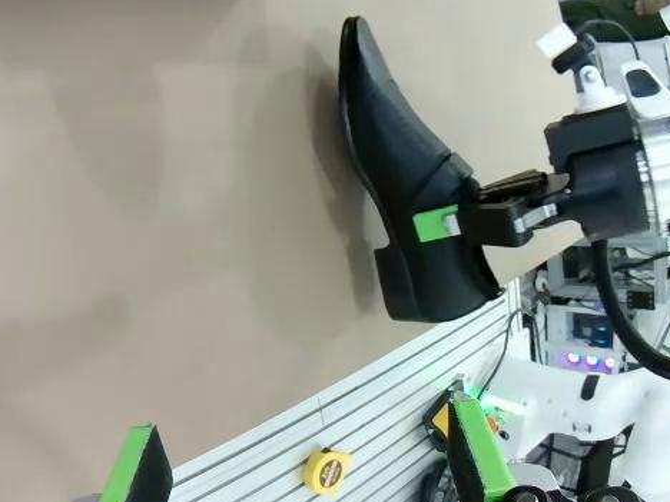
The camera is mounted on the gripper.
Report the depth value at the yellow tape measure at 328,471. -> It's about 638 millimetres away.
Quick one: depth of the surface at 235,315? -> Estimated at 401 millimetres.
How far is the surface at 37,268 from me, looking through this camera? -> Maybe 297 millimetres.
